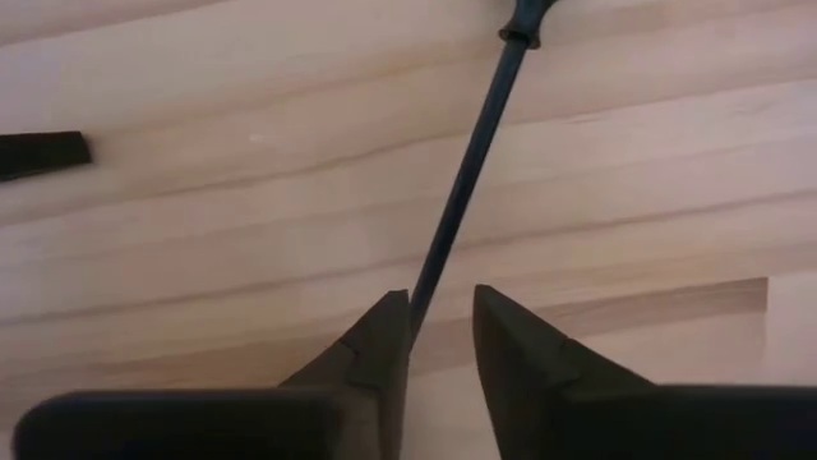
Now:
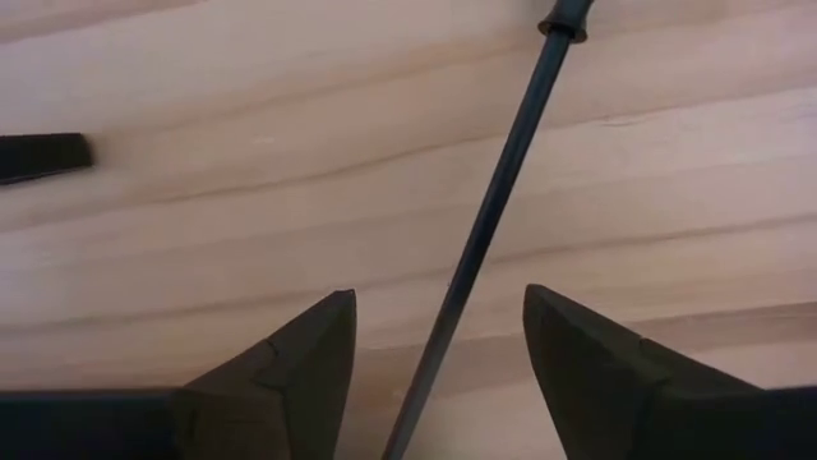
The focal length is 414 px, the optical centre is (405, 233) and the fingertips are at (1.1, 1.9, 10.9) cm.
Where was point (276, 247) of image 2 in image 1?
[267, 237]
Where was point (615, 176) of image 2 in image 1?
[576, 168]
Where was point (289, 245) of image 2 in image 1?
[278, 235]
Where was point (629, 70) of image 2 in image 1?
[589, 73]
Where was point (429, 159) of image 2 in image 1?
[405, 154]
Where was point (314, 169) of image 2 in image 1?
[301, 163]
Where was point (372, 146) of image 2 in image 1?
[354, 142]
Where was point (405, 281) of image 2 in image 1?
[383, 267]
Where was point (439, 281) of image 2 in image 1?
[413, 267]
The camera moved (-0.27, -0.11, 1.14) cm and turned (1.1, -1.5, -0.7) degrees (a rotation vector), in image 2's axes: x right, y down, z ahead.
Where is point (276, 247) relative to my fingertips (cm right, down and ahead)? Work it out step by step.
Match in image 1: (267, 237)
Lens distortion: small
With the camera's turn undone = (267, 237) rotated by (-1.1, 1.5, 0.7) degrees = (279, 243)
Disparity in y = 243 - 247 = -4 px, too small to triangulate
Depth by eye: about 13.7 cm
Right of the camera = (x - centre x) * depth / focal length = (276 - 405) * 13.7 / 414 = -4.3 cm
Down from the camera = (y - centre y) * depth / focal length = (247 - 233) * 13.7 / 414 = 0.5 cm
Offset = (right, down, depth) - fingertips = (-4.3, 0.5, 13.7) - (1.1, 1.9, 10.9) = (-5.4, -1.4, 2.8) cm
If I closed now, would that point be between the fingertips? no
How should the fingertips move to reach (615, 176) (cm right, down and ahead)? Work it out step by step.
Match in image 1: (576, 168)
Lens distortion: small
With the camera's turn undone = (576, 168) rotated by (-1.1, 1.5, 0.7) degrees = (589, 178)
Disparity in x = 589 - 615 = -26 px
Pixels from centre = 589 - 405 = 184 px
Depth = (focal length * move right - pixels from centre * move ahead) / disparity = (414 * (-0.27) - 184 * 1.14) / (-26) = (-111.78 - 209.76) / (-26) = -321.54 / (-26) = 12.4 cm
Right of the camera = (x - centre x) * depth / focal length = (615 - 405) * 12.4 / 414 = 6.3 cm
Down from the camera = (y - centre y) * depth / focal length = (176 - 233) * 12.4 / 414 = -1.7 cm
Offset = (right, down, depth) - fingertips = (6.3, -1.7, 12.4) - (1.1, 1.9, 10.9) = (5.2, -3.6, 1.5) cm
If I closed now, would that point be between the fingertips? no
